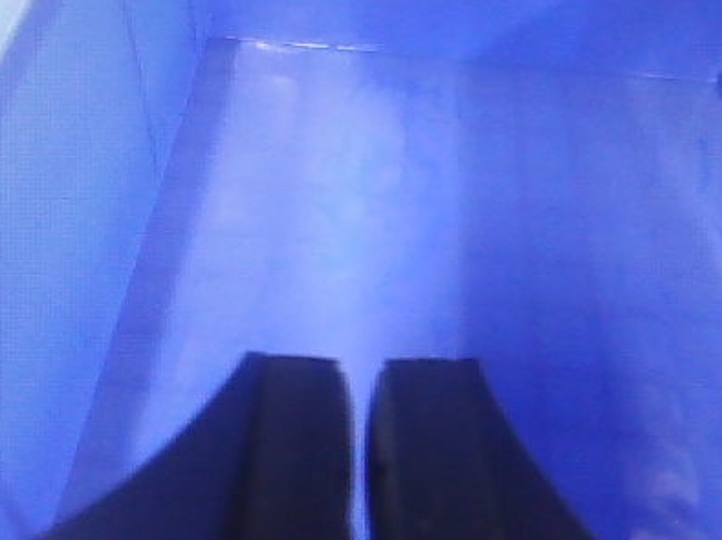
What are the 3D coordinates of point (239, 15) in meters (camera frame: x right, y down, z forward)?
(-0.070, -0.147, 0.514)

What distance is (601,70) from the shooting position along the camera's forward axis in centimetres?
53.7

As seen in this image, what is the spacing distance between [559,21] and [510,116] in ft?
0.203

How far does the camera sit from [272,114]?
0.495 meters

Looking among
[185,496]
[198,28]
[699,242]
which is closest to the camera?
[185,496]

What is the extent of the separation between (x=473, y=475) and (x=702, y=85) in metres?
0.503

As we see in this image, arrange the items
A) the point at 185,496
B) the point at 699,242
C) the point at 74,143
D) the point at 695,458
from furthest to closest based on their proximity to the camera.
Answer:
the point at 699,242 → the point at 695,458 → the point at 74,143 → the point at 185,496

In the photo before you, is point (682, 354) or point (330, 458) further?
point (682, 354)

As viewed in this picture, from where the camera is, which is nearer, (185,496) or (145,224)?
(185,496)

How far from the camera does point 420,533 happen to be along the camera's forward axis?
3.21 inches

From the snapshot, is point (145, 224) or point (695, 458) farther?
point (145, 224)

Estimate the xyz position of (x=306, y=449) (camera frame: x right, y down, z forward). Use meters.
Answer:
(-0.006, 0.019, 0.096)

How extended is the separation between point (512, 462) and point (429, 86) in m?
0.444

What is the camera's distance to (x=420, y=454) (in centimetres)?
9.2

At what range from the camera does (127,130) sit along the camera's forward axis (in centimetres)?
39.1

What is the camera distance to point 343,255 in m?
0.439

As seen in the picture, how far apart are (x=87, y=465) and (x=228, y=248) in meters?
0.124

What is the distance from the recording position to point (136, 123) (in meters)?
0.403

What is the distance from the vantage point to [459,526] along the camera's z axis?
8.2 centimetres

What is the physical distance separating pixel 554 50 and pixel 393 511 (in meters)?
0.479

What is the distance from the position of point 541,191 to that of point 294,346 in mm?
163

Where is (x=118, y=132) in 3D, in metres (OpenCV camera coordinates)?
(-0.102, -0.058, 0.376)

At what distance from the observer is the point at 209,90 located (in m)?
0.502
